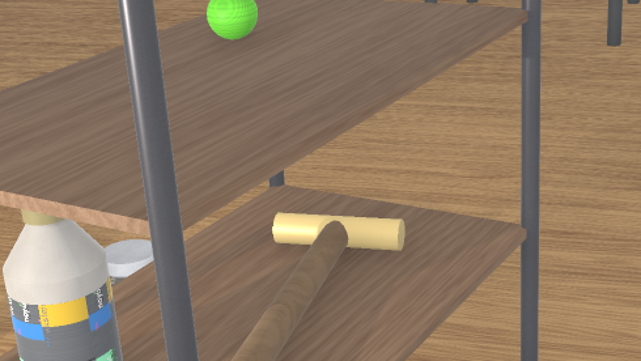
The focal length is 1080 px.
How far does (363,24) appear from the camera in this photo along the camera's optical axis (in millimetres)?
869

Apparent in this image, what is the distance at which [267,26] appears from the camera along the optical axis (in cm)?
88.5

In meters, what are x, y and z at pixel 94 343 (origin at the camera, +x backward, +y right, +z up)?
(-0.694, -0.146, -0.105)

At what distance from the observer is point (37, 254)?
0.67m

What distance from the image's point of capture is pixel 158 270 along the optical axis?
0.52 metres

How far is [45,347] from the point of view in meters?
0.68

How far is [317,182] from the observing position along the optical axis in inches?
64.01

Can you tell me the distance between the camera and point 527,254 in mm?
949

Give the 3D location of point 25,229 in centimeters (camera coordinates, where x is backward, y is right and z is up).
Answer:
(-68.2, -18.7, -3.1)

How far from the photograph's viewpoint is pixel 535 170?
3.022ft

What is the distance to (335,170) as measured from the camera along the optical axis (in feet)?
5.47
